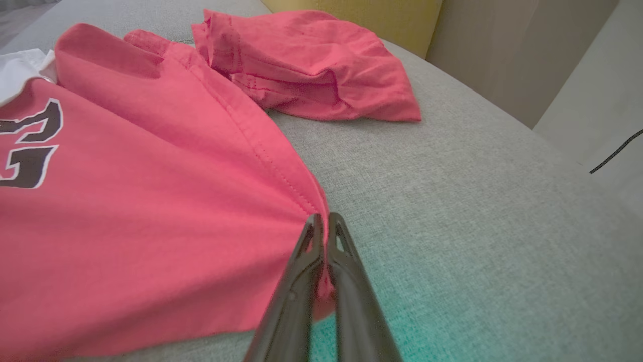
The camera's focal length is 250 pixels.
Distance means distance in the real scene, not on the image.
- straight-line distance point (397, 182) to point (87, 287): 6.2 inches.
- straight-line distance point (80, 210) to point (180, 118): 3.0 inches.
- straight-line distance point (335, 46) to point (593, 254): 8.4 inches.
- front-most of point (80, 210), point (335, 46): Point (80, 210).
- farther from camera (point (180, 118) vs point (593, 254)): Point (180, 118).
